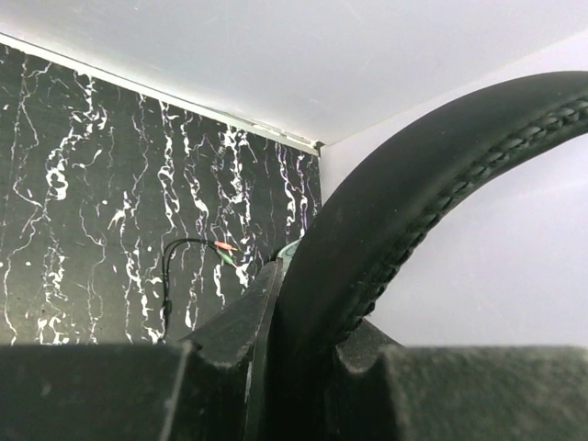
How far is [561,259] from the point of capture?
1.959 ft

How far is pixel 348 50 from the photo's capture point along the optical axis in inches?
25.88

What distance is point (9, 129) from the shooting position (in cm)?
50.1

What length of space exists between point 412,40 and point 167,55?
1.283ft

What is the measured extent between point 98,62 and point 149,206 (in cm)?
22.9

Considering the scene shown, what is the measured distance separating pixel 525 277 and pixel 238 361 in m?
0.69

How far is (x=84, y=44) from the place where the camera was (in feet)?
1.89

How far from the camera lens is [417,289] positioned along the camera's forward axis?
2.475 ft

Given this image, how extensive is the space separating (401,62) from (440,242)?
0.33 m

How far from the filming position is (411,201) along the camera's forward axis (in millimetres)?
74

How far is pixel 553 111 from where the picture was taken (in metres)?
0.07

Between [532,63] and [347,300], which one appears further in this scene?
[532,63]

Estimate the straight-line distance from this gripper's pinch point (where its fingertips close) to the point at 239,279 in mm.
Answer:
559

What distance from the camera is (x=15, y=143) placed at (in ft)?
1.65

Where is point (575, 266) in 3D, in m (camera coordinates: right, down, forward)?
(0.425, 0.070, 0.583)

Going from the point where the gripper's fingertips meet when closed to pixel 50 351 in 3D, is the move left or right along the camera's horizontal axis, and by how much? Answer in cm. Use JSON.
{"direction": "left", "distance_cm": 2.1}

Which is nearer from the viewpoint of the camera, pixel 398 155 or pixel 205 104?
pixel 398 155

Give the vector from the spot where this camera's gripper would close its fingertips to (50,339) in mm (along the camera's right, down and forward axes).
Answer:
(-292, 124, 327)

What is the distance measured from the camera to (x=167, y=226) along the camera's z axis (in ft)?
2.04

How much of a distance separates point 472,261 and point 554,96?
26.70 inches

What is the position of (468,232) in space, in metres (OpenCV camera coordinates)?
(0.313, 0.022, 0.704)

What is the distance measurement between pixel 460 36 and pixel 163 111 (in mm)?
501

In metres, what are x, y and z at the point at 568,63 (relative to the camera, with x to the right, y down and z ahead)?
(0.441, -0.252, 0.624)

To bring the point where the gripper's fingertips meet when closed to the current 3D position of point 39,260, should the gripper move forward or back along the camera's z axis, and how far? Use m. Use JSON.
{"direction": "forward", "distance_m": 0.338}

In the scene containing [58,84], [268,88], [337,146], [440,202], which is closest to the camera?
[440,202]

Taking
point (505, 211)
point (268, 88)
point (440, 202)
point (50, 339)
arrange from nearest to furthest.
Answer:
1. point (440, 202)
2. point (50, 339)
3. point (505, 211)
4. point (268, 88)
